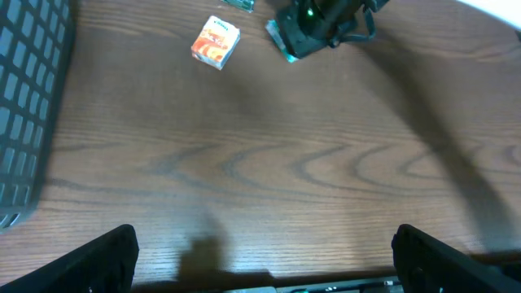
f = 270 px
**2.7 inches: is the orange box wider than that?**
no

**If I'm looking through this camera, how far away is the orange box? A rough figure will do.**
16 inches or so.

